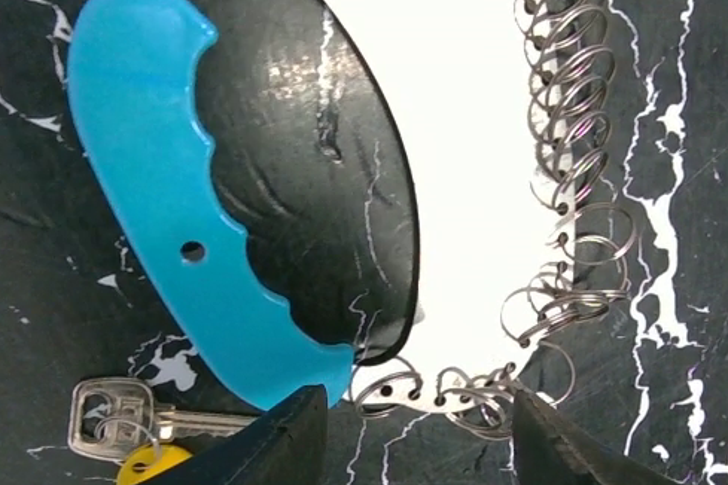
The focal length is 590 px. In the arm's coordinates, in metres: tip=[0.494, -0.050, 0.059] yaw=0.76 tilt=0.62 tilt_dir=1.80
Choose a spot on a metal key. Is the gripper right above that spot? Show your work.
Metal key: at (130, 418)
Where the gripper would land: (381, 353)
Offset right in the picture ≈ -0.073 m
Offset up in the picture ≈ -0.010 m
Picture right, in the arm's axes = (cos(yaw), sin(yaw)) = (cos(0.76), sin(0.76)) = (0.725, 0.689)
Picture up, in the arm's axes = (-sin(yaw), cos(yaw)) = (-0.689, 0.725)
Move = offset right × picture right + offset up × picture up = -0.073 × (0.725, 0.689) + (-0.010) × (-0.689, 0.725) = (-0.046, -0.058) m
Goal = tip + move = (0.494, -0.050) + (-0.046, -0.058) = (0.448, -0.108) m
Length of the move = √((-0.046)² + (-0.058)²) = 0.074 m
Lined up (within 0.02 m)? 0.074 ≥ 0.02, so no
